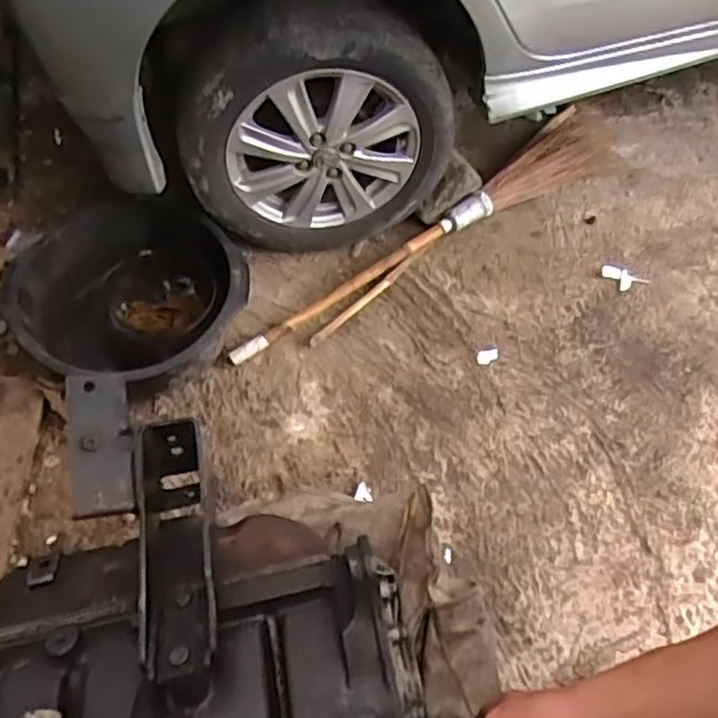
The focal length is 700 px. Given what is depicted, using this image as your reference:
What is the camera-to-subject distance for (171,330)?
1.50 metres

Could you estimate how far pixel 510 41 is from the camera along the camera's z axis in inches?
49.87

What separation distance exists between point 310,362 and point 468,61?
702mm

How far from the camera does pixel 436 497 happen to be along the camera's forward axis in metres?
1.33

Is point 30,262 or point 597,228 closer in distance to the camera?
point 30,262

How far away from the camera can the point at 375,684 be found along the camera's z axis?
1.675ft

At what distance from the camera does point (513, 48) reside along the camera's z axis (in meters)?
1.27

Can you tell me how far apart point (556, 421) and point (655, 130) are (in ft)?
2.89

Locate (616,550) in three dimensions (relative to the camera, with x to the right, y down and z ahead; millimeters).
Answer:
(455, 336, 1253)

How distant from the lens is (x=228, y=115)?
50.69 inches

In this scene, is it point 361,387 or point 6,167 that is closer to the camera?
point 361,387

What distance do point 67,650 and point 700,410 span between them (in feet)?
3.98

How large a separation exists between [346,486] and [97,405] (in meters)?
0.87

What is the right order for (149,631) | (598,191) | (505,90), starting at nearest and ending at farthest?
1. (149,631)
2. (505,90)
3. (598,191)

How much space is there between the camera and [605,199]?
1637 millimetres

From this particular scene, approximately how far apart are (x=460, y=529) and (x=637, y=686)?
0.84 meters

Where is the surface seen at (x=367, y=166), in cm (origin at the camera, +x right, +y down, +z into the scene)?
(1.9, -40.9, 147.3)

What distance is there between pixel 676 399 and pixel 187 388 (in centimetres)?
98.6

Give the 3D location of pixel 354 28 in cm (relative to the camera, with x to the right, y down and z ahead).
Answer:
(-0.9, -57.2, 117.9)

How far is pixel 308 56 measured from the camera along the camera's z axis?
1.23m

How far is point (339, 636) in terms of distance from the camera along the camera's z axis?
525 mm

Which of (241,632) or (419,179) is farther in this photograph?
(419,179)

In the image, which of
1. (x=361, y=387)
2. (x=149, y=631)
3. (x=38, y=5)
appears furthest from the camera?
(x=361, y=387)
